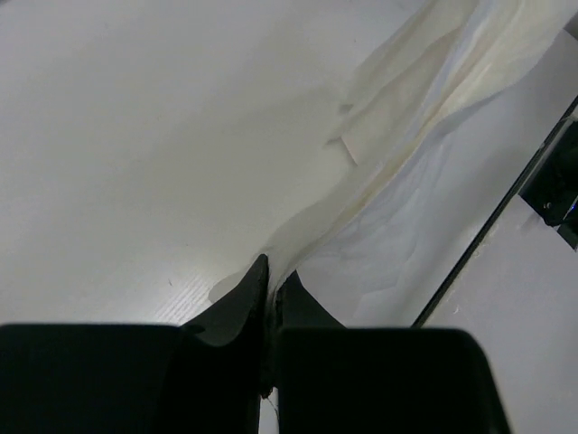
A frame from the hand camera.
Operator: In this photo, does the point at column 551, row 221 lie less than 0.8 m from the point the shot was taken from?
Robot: Yes.
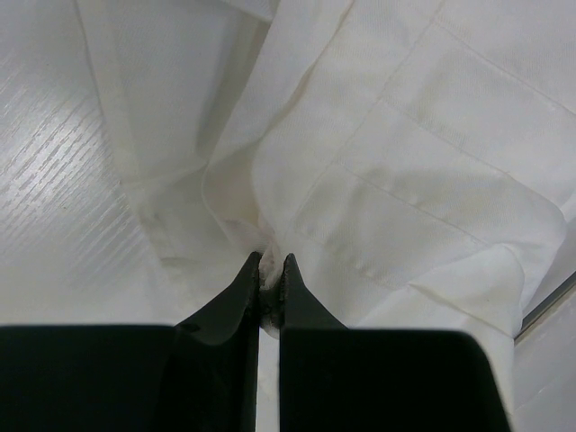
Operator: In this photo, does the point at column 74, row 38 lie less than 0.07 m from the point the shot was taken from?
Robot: No.
